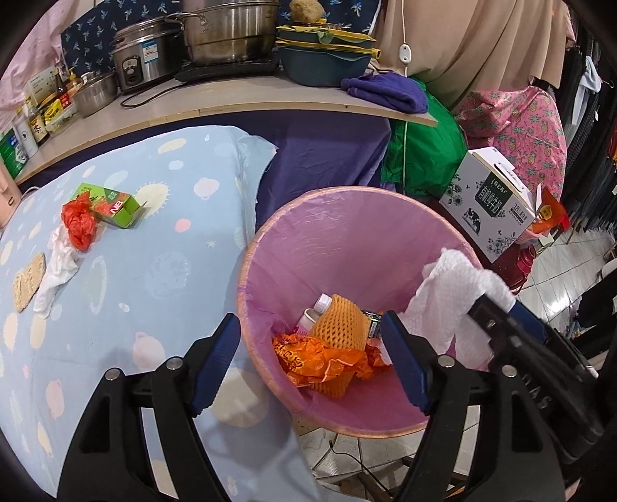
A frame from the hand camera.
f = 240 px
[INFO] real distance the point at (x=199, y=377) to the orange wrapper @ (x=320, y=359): 180 mm
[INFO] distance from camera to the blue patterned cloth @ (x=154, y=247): 219 mm
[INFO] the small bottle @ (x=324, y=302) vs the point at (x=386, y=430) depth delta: 166 mm
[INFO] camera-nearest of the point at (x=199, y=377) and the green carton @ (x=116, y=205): The point at (x=199, y=377)
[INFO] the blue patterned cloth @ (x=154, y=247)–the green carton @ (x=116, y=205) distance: 85 mm
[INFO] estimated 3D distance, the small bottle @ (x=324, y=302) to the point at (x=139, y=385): 242 mm
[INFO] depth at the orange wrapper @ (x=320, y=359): 226 mm
